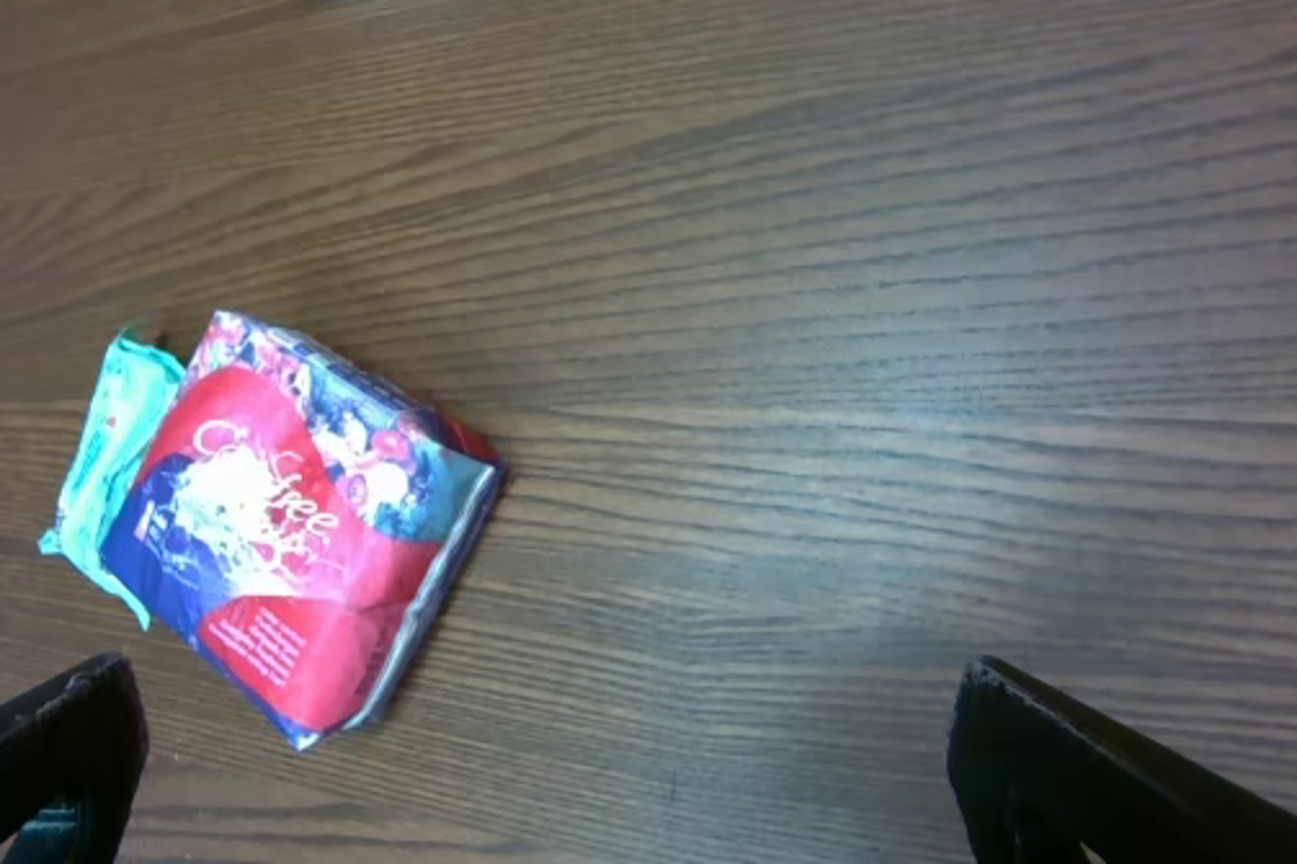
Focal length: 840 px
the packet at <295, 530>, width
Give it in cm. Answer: 13.0
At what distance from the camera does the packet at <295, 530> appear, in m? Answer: 0.298
